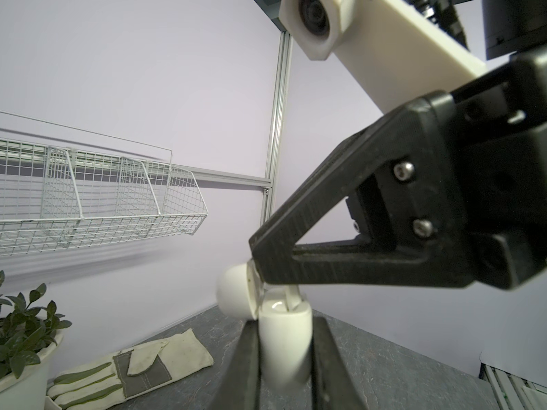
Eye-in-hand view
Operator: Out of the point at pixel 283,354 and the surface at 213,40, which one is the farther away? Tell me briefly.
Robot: The surface at 213,40 is further away.
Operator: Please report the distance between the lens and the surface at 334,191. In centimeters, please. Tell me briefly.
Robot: Close to 8.3 cm.
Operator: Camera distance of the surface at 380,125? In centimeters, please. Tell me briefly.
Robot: Somewhere near 8.0 cm.
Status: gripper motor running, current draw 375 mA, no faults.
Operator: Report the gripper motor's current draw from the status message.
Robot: The gripper motor's current draw is 375 mA.
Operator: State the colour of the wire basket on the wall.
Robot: white
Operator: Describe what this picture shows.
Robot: A black robot gripper holds a small white object above a grey surface, with a wire basket on the wall, a leafy plant and a pair of work gloves in the background.
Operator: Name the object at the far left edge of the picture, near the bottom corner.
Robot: a potted plant
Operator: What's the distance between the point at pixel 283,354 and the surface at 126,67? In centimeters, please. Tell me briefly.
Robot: I get 57.8 cm.
